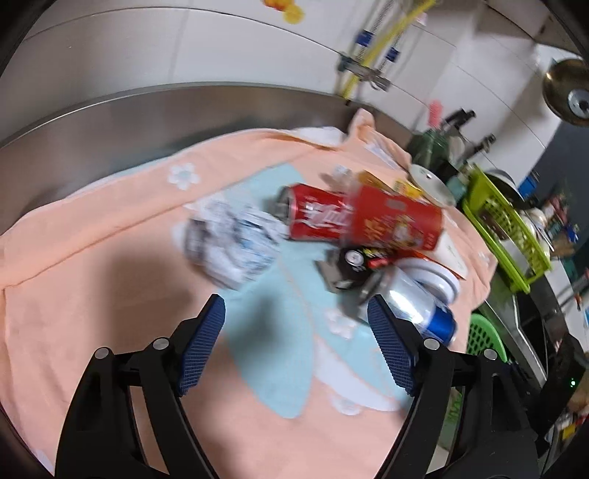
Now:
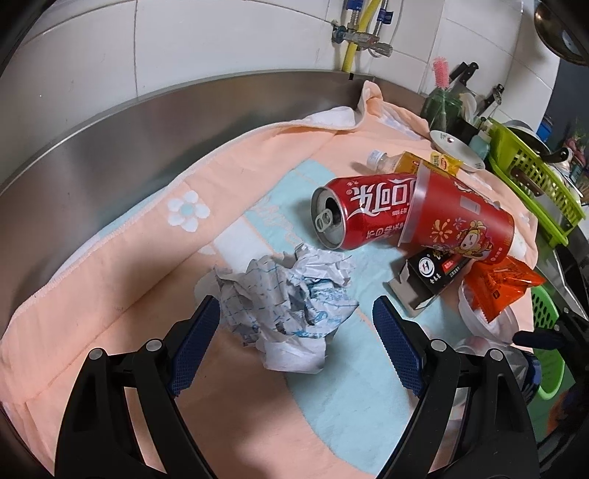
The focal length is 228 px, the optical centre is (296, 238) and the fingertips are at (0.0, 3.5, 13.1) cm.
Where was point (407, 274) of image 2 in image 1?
[337, 260]
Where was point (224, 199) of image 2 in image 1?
[213, 174]
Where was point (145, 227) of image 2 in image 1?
[150, 179]
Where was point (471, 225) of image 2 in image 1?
[399, 219]
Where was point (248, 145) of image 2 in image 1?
[241, 140]
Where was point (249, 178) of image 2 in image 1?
[235, 165]
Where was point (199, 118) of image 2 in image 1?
[209, 111]
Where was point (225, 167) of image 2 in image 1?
[219, 152]
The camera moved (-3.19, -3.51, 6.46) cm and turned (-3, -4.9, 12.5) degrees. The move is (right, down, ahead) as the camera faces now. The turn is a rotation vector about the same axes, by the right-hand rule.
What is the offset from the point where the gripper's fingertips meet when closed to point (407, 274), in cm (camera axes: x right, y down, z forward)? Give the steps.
In image 1: (337, 260)
Lens distortion: too large to triangulate
Depth ≈ 19.0 cm
Right of the camera ≈ 10.2 cm
Down from the camera ≈ 3.4 cm
Offset = (right, down, depth) - fingertips = (10.2, 3.4, 19.0) - (0.0, 3.5, 13.1) = (10.2, -0.1, 5.9) cm
Is that point where the fingertips would close? no
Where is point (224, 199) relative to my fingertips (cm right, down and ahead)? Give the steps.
In image 1: (213, 174)
Lens distortion: too large to triangulate
Depth ≈ 21.1 cm
Right of the camera ≈ -7.0 cm
Down from the camera ≈ -3.8 cm
Offset = (right, down, depth) - fingertips = (-7.0, -3.8, 21.1) - (0.0, 3.5, 13.1) = (-7.0, -7.3, 8.0) cm
Is that point where the fingertips would close? no
